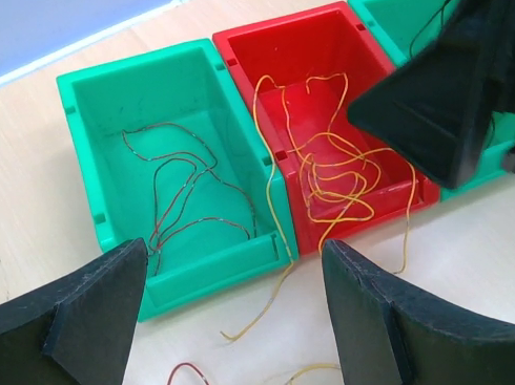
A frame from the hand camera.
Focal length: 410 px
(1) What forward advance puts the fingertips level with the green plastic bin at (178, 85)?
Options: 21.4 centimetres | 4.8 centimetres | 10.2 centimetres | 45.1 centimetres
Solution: 21.4 centimetres
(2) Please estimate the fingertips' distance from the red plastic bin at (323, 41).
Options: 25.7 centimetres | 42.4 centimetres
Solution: 25.7 centimetres
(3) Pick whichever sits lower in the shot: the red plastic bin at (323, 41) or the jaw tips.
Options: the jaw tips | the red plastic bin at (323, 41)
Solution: the jaw tips
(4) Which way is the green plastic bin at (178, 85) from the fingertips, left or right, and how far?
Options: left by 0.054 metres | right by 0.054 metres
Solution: left by 0.054 metres
